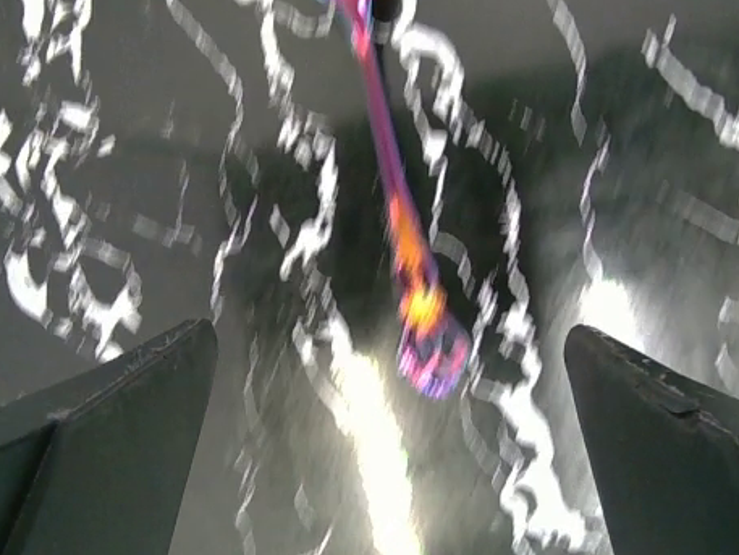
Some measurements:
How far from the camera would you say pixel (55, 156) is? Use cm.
Around 24.7 cm.
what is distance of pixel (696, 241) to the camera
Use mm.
Pixel (696, 241) sits about 211 mm away.
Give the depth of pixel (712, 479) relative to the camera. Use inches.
It's about 3.3 in away.
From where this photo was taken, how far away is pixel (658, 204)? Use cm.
I'd estimate 21.2 cm.
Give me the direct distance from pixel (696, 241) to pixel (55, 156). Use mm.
239 mm
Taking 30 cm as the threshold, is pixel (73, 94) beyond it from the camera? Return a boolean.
False
